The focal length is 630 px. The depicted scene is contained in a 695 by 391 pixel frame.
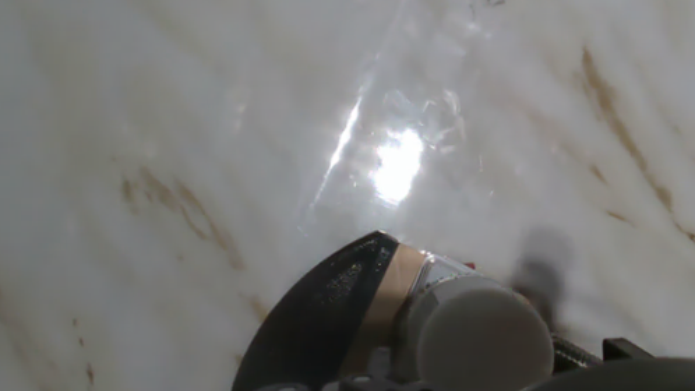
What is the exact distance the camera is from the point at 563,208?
1.074 ft

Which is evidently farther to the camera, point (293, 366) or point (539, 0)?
point (539, 0)

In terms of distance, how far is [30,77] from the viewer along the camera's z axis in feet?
1.088

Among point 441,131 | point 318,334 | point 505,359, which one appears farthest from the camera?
point 441,131

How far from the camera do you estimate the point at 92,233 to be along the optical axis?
32.8 cm

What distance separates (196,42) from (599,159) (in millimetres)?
219

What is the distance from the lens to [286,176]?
0.329 meters

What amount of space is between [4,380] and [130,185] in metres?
0.115

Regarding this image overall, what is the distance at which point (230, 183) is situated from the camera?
329mm

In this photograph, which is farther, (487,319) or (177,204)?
(177,204)

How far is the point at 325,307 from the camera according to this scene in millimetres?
309

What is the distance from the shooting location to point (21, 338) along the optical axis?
0.326 m

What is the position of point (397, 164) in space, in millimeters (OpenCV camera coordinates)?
(26, -16, 329)

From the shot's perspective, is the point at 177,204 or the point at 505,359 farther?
the point at 177,204

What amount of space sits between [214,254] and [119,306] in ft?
0.175

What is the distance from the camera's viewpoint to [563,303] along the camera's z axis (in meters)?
0.325

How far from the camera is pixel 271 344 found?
0.309m

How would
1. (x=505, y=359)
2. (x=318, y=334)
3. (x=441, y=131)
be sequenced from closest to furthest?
(x=505, y=359), (x=318, y=334), (x=441, y=131)

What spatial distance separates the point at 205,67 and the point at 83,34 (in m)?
0.063

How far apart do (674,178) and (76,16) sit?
0.322 metres

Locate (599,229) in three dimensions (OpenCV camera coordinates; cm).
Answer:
(13.3, 1.8, 32.7)

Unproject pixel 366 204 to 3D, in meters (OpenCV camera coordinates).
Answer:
(0.010, 0.005, 0.328)

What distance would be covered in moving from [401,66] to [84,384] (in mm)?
228
